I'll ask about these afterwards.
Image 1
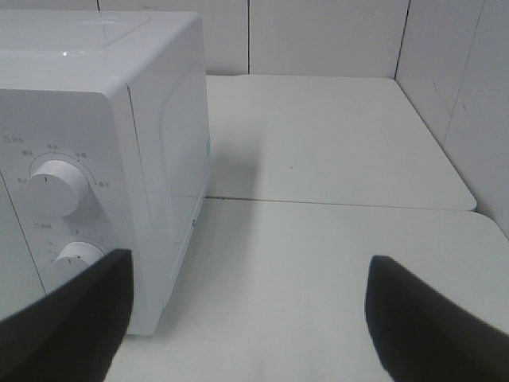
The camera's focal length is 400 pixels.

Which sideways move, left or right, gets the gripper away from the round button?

right

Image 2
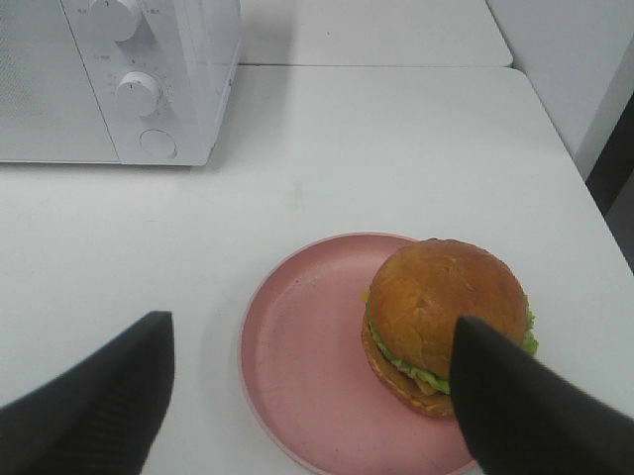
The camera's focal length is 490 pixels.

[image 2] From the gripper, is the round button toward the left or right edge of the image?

left

